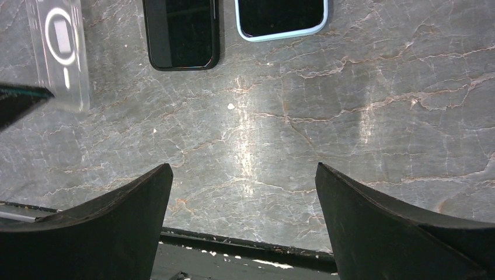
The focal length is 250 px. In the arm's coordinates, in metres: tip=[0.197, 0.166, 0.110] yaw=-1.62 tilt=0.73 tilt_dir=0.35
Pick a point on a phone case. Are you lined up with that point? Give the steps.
Phone case: pixel (308, 31)
Going straight down, the gripper lands at: (278, 136)
Offset right in the image ~ 0.026 m
Offset up in the image ~ 0.091 m
Image right, in the arm's axes = (cos(yaw), sin(yaw)) = (cos(-1.62), sin(-1.62)) = (-0.049, -0.999)
Image up, in the arm's axes = (-sin(yaw), cos(yaw)) = (0.999, -0.049)
Move = offset right * image right + offset up * image up = 0.026 * (-0.049, -0.999) + 0.091 * (0.999, -0.049) = (0.090, -0.030) m
Target = tip + move = (0.197, 0.166) + (0.090, -0.030) = (0.287, 0.136) m
Length of the move = sqrt(0.090**2 + (-0.030)**2) = 0.095 m
Lined up (within 0.02 m)? 0.095 >= 0.02, so no
